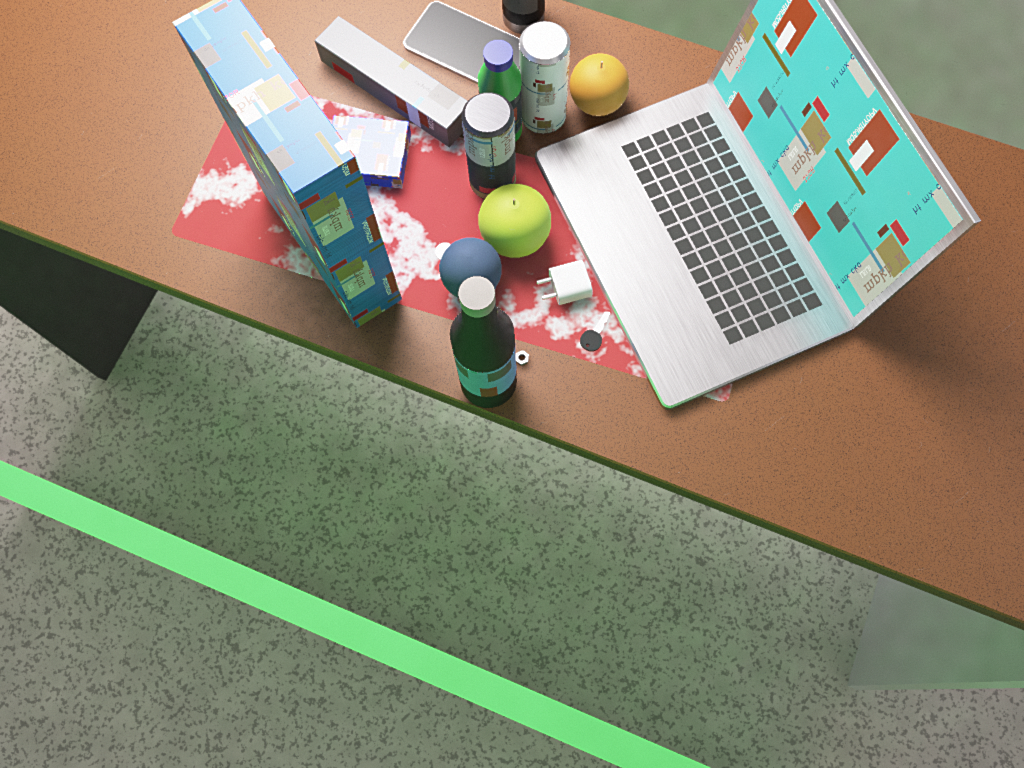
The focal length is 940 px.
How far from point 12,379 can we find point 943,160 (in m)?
1.751

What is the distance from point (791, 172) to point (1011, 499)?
0.403 metres

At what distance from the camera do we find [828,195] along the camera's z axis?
969 mm

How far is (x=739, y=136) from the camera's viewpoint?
1073mm

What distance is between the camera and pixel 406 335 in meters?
1.018

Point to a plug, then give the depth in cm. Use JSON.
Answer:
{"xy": [568, 282], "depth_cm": 100.9}

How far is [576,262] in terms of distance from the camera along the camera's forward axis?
101.8 cm

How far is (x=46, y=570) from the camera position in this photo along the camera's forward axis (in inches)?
70.99

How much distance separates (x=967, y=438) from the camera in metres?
0.971

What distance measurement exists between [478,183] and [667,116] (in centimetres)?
23.7

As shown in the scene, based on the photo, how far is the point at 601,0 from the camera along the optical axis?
4.962 ft

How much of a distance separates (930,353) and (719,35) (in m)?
0.713

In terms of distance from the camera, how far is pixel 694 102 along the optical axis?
108.8cm

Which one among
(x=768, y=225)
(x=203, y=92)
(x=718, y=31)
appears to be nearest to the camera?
(x=768, y=225)

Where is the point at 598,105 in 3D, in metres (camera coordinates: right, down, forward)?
(0.097, -0.312, 1.058)

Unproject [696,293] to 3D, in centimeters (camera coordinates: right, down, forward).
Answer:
(19.8, -9.7, 101.4)

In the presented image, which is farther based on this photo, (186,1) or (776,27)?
(186,1)

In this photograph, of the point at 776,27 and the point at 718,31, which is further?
the point at 718,31

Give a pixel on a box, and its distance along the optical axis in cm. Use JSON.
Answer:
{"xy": [392, 80], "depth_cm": 107.4}
